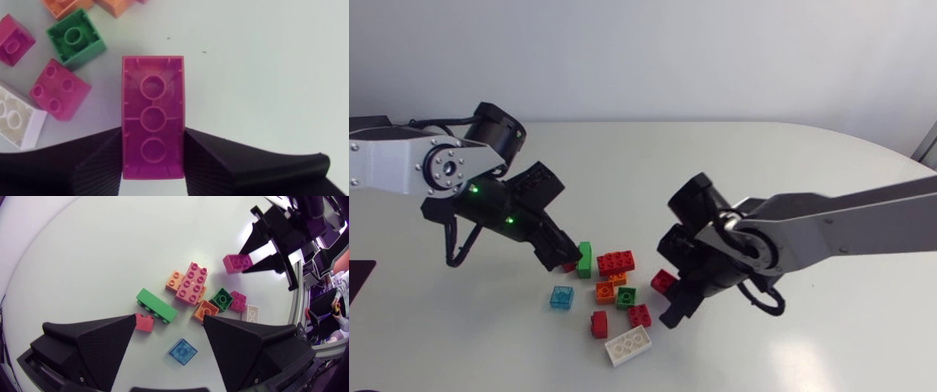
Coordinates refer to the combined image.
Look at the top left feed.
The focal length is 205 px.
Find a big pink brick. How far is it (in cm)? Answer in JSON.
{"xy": [153, 102], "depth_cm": 10.2}
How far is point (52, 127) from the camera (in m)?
0.135
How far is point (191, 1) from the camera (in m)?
0.161
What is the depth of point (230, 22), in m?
0.159
